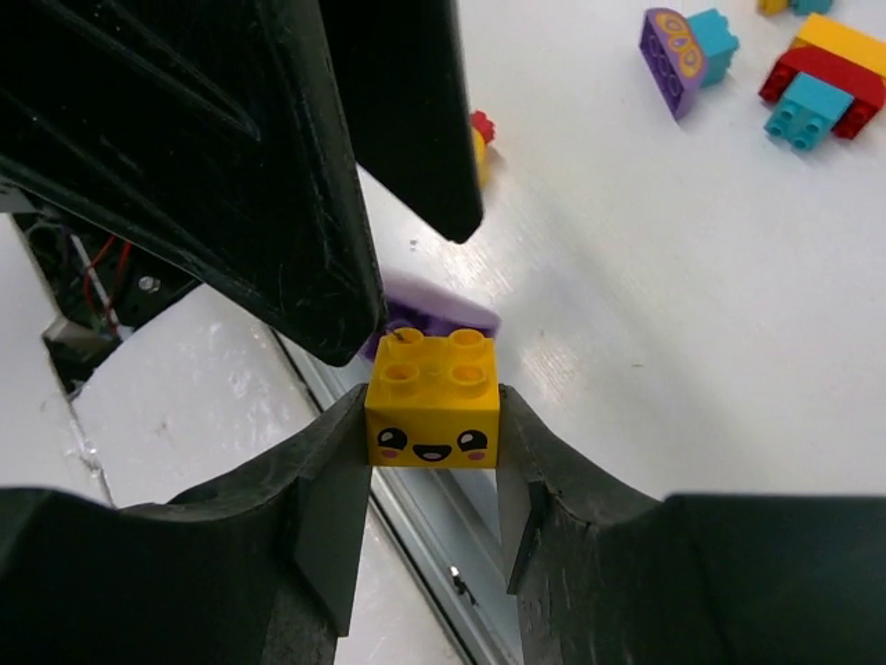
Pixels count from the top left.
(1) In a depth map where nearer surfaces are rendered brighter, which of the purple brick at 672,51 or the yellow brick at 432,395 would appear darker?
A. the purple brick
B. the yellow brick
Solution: A
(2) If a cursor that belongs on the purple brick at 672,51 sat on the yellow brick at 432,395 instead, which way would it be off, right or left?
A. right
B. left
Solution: B
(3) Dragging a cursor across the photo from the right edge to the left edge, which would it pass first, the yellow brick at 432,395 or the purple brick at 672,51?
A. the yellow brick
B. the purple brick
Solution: B
